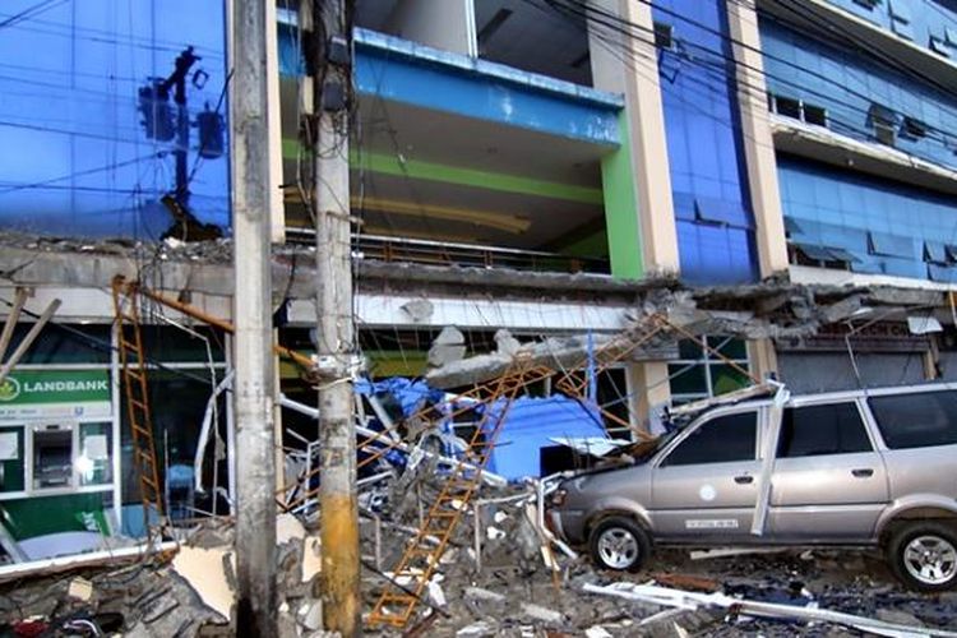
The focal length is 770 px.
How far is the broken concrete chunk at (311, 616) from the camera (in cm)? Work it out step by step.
Endpoints: (310, 599), (310, 630)
True span: about 25.9 cm
Span in pixels = 630 - 599 = 31 px
Depth = focal length * true span / span in pixels = 770 * 25.9 / 31 = 643.3 cm
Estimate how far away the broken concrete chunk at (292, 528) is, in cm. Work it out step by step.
Endpoints: (287, 513), (287, 543)
True span: about 29.6 cm
Span in pixels = 543 - 513 = 30 px
Depth = focal length * true span / span in pixels = 770 * 29.6 / 30 = 759.7 cm
